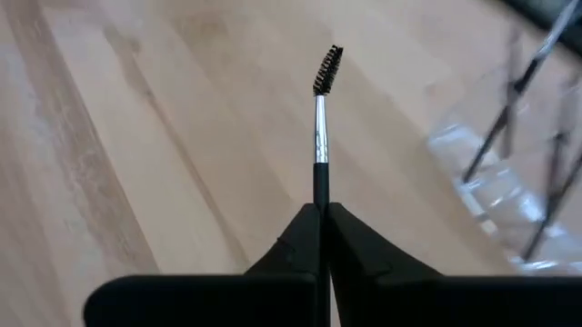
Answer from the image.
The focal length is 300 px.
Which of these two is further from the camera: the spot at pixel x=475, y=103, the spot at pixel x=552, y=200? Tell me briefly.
I think the spot at pixel x=475, y=103.
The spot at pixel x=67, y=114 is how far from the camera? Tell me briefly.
Somewhere near 208 millimetres.
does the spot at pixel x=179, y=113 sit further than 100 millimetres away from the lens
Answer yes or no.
Yes
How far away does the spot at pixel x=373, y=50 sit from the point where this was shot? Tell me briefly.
Looks like 315 millimetres.
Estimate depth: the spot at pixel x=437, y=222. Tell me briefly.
220 millimetres, roughly.
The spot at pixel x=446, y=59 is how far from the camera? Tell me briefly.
Its depth is about 333 millimetres.
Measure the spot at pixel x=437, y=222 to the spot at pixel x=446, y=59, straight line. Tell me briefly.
Around 210 millimetres.
